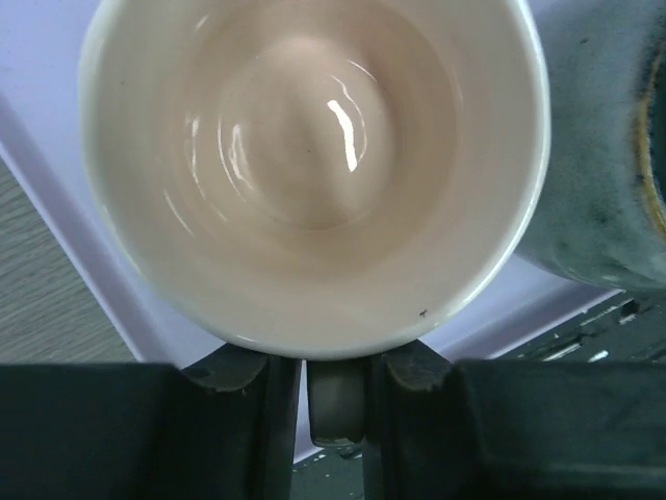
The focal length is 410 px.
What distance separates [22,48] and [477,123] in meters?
0.154

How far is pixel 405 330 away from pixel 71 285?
141 millimetres

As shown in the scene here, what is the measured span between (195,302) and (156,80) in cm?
5.5

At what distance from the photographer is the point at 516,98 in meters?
0.089

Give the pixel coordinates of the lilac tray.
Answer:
(63,229)

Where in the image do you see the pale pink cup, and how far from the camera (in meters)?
[312, 156], 0.128 meters

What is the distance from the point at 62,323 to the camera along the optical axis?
164 mm

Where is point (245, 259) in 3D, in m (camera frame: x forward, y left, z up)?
(0.106, 0.023, -0.002)

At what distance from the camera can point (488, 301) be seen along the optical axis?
188 millimetres

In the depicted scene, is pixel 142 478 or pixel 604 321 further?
pixel 604 321

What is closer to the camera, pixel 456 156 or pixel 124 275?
pixel 456 156

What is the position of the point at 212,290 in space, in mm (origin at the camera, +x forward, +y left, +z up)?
(92, 27, -9)

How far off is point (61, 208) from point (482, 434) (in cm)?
16.9

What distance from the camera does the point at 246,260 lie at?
0.348 feet

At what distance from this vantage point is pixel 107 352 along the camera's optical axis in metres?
0.169

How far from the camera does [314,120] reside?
0.126 m

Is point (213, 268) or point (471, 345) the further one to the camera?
point (471, 345)

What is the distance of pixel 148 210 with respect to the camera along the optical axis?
9.2cm

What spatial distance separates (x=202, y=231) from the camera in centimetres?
10.4
